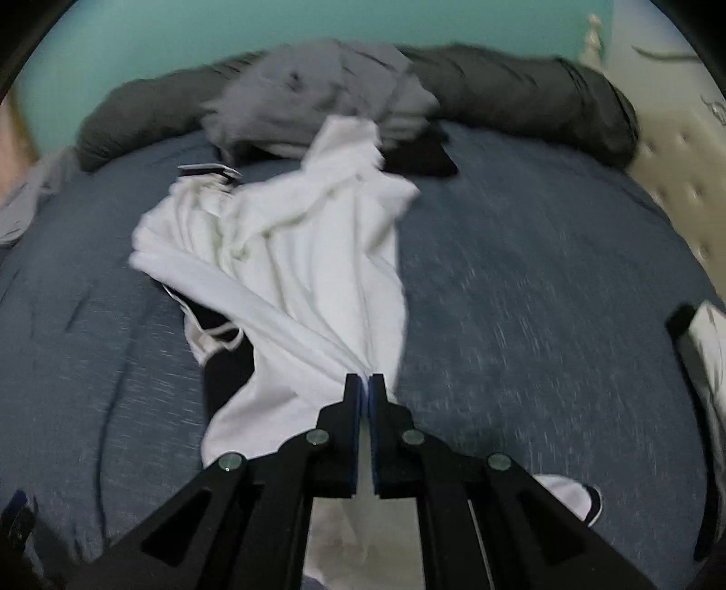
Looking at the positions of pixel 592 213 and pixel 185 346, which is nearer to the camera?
pixel 185 346

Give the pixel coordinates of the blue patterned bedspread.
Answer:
[522, 282]

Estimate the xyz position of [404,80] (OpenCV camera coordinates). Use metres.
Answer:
(0.083, -0.482, 0.428)

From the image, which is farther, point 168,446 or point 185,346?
point 185,346

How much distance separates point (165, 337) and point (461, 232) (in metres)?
0.32

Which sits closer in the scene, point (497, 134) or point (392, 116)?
point (392, 116)

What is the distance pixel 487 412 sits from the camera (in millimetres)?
181

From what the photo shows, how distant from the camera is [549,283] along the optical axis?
0.820 feet

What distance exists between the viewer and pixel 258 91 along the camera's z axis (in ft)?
1.11

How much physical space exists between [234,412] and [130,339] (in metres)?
0.16

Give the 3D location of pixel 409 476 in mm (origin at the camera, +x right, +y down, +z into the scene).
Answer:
(12, 43, 63)

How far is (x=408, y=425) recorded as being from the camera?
84mm

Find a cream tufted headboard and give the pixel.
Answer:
(676,182)

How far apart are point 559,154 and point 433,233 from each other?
507mm

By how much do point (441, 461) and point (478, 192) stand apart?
14.76 inches

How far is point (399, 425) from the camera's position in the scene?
0.274 ft

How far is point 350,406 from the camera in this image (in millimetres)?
93

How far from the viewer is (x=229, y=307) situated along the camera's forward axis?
0.19 metres

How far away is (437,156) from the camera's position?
0.38m
